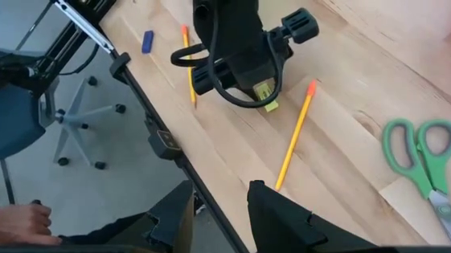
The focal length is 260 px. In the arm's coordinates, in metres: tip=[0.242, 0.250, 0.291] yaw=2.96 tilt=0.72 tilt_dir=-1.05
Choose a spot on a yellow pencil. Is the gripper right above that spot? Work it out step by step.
Yellow pencil: at (310, 91)
Going straight down, the gripper lands at: (311, 190)
Error right in the image ~ 0.008 m
Error up in the image ~ 0.148 m
Image right, in the arm's axes = (cos(yaw), sin(yaw)) = (cos(2.96), sin(2.96)) = (-0.984, 0.181)
Image up, in the arm's axes = (-sin(yaw), cos(yaw)) = (-0.181, -0.984)
Move = error right * image right + error up * image up = 0.008 * (-0.984, 0.181) + 0.148 * (-0.181, -0.984) = (-0.035, -0.144) m
Target = tip + move = (0.242, 0.250) + (-0.035, -0.144) = (0.207, 0.106) m
Distance to move = sqrt((-0.035)**2 + (-0.144)**2) = 0.148 m
Lined up (within 0.02 m)? 0.148 >= 0.02, so no
